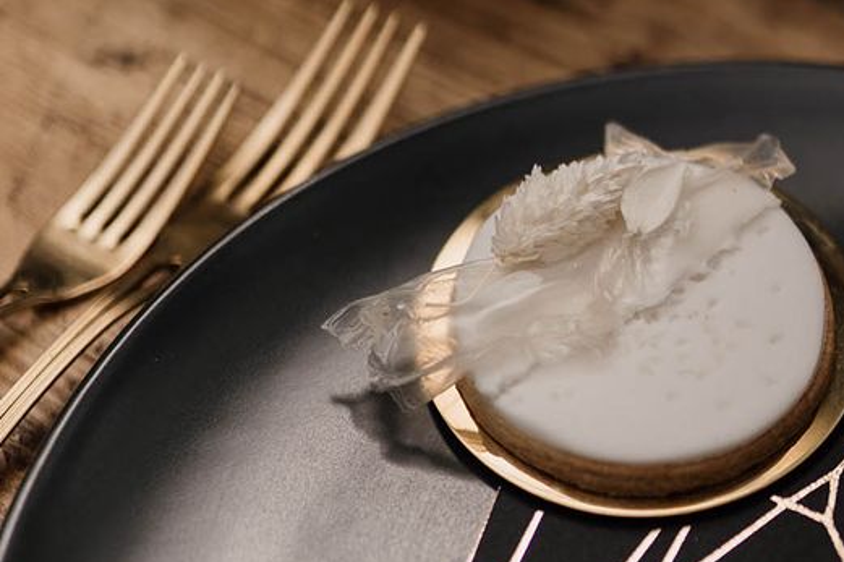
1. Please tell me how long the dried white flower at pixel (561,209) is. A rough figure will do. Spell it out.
One inch
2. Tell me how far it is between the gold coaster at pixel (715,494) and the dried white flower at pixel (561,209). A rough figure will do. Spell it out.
Two inches
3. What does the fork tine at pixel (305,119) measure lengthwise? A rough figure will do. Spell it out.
Two inches
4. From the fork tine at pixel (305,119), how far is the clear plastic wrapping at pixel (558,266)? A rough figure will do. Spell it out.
Three inches
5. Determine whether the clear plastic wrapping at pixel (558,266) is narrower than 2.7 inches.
Yes
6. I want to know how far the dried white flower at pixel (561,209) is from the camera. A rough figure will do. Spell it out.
Twelve inches
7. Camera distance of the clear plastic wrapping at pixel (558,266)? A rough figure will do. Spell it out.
Twelve inches
